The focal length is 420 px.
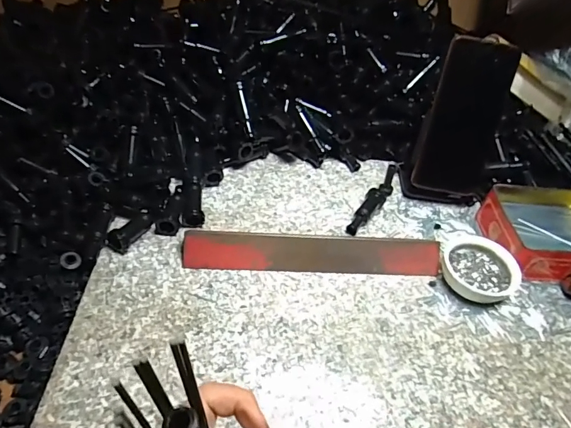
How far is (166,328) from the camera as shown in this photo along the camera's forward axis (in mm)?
362

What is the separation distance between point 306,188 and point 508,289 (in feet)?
0.800

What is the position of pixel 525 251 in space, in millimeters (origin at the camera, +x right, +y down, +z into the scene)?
(241, 38, 421)

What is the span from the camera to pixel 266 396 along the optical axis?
331mm

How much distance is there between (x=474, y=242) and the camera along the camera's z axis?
0.450 metres

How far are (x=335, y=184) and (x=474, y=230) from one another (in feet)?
0.565

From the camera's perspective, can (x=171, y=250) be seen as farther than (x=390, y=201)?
No

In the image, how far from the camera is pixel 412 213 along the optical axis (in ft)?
1.649

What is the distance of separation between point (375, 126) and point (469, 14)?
28.9 cm

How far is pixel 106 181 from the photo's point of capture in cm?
44.3

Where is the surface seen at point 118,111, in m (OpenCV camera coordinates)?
(-0.193, -0.118, 0.479)

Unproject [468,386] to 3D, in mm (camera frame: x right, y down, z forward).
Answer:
(155, 147, 354)

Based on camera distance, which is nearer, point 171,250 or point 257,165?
point 171,250

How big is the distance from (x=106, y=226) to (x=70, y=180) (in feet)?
0.231

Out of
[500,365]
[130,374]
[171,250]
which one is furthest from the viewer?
[171,250]

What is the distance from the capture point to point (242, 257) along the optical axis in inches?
16.27

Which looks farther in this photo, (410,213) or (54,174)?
(410,213)

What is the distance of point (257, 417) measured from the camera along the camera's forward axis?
0.227 metres

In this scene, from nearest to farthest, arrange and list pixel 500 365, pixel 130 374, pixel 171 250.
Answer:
pixel 130 374
pixel 500 365
pixel 171 250

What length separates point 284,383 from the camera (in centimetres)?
33.9

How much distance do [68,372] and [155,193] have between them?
19.5 cm

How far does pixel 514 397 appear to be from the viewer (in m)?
0.352

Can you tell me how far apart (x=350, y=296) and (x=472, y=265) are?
0.458 ft
